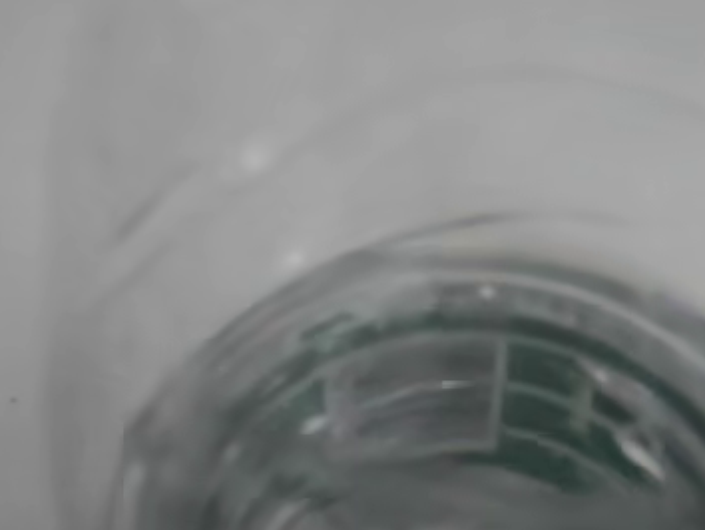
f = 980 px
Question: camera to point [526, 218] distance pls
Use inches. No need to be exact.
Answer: 10 in

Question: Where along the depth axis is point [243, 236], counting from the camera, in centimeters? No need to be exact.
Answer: 25 cm

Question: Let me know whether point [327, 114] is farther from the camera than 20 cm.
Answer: Yes

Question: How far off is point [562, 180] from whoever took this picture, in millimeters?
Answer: 264 mm

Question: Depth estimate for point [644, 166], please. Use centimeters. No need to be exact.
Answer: 27 cm

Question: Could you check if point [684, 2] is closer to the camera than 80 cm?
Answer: Yes

